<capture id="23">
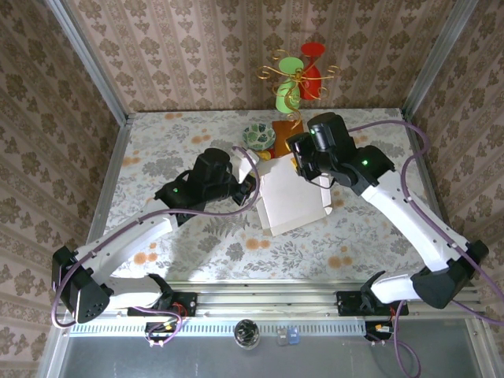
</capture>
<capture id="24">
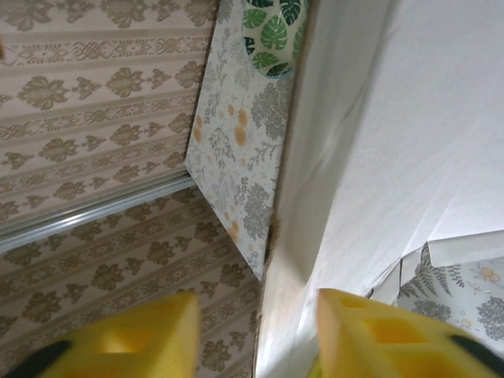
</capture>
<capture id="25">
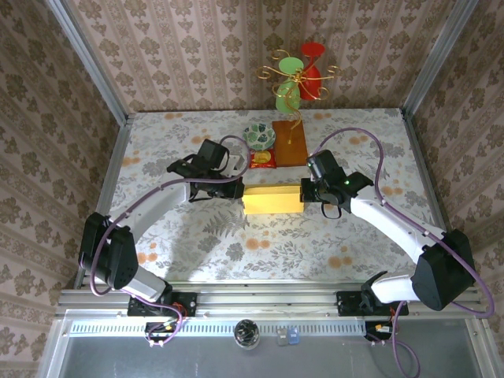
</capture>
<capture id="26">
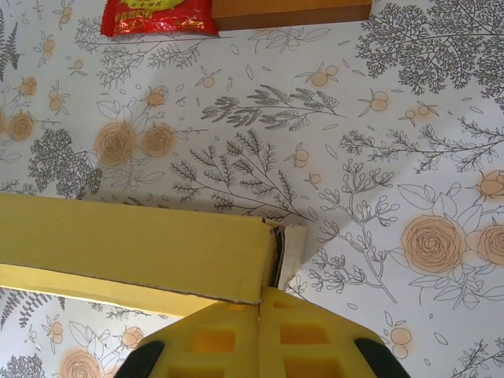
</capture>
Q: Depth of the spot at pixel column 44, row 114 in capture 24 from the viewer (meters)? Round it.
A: Maybe 0.53 m.
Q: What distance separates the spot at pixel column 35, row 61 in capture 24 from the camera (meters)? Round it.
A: Its depth is about 0.46 m.
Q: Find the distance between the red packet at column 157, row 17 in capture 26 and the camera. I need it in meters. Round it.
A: Approximately 0.25 m.
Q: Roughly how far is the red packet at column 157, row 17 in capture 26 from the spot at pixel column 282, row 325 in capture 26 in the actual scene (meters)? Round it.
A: ~0.27 m
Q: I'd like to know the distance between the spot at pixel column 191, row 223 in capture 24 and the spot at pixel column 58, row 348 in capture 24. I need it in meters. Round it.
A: Approximately 0.83 m.
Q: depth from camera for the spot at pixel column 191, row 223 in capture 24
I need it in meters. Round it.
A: Roughly 0.87 m.
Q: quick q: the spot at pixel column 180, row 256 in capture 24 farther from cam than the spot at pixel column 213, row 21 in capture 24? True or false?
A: True
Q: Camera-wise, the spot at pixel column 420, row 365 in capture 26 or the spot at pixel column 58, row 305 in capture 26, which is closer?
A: Should be the spot at pixel column 420, row 365 in capture 26.
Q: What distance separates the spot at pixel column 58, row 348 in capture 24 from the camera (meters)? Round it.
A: Around 0.06 m.
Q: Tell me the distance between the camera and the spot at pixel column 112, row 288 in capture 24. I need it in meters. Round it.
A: 0.72 m, roughly.
